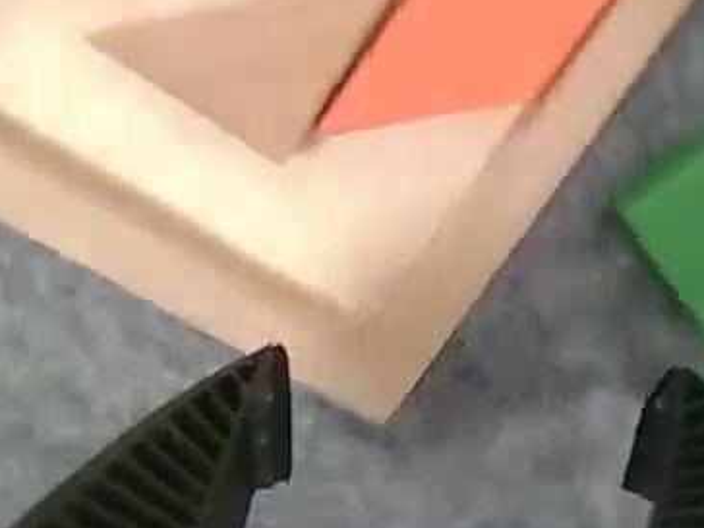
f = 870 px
Work out how far the point at column 211, row 180 is from the camera's viewpoint. (in meters) Digits only.
0.143

I need to know which is nearer the camera, the point at column 405, row 501 or the point at column 176, row 16.
point at column 176, row 16

nearer the camera? the point at column 643, row 507 or the point at column 451, row 264
point at column 451, row 264

which of the point at column 275, row 364 and the point at column 455, row 378 does the camera see from farther away
point at column 455, row 378

Estimate the distance that separates the point at column 455, row 378 and the point at column 643, row 507. (in meters) Digits only.
0.050

